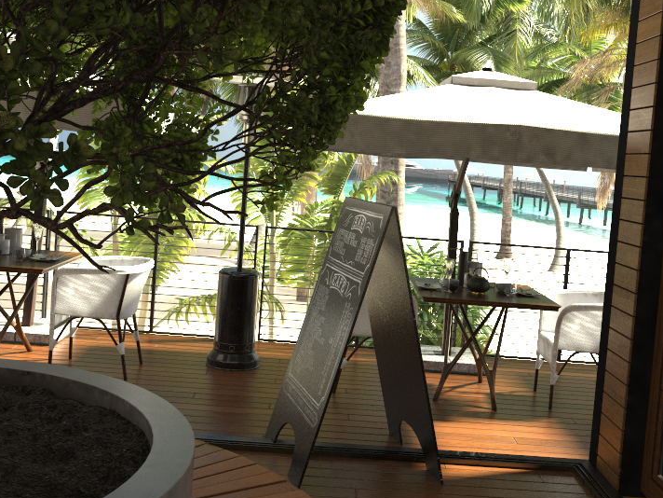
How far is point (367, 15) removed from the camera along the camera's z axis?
139cm

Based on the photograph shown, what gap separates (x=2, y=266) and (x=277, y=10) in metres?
4.65

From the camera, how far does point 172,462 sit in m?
2.02

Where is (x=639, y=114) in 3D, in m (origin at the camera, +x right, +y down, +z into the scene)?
(1.60, -0.70, 4.22)

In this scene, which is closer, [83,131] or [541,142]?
[83,131]

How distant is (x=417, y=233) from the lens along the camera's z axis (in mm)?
49254

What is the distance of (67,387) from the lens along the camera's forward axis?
2646 millimetres

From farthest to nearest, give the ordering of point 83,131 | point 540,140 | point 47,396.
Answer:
point 540,140 > point 83,131 > point 47,396

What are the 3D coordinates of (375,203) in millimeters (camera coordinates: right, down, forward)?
(227, -232, 4215)

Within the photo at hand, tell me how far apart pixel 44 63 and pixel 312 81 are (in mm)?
1847

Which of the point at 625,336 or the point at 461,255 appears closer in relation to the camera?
the point at 625,336

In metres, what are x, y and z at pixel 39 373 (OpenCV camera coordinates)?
(-0.93, 0.40, 2.68)

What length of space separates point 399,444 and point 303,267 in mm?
7099

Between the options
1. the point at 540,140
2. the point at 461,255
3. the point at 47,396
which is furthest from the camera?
the point at 461,255

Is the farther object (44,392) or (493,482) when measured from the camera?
(493,482)

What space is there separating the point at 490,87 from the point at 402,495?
9.18 feet

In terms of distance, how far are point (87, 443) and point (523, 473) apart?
116 inches

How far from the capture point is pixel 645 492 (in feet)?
13.7

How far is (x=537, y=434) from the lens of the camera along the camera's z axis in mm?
5167

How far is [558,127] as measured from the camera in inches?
184

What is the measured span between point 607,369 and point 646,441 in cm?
43

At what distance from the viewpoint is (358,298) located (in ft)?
13.3

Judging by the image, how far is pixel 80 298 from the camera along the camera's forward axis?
220 inches
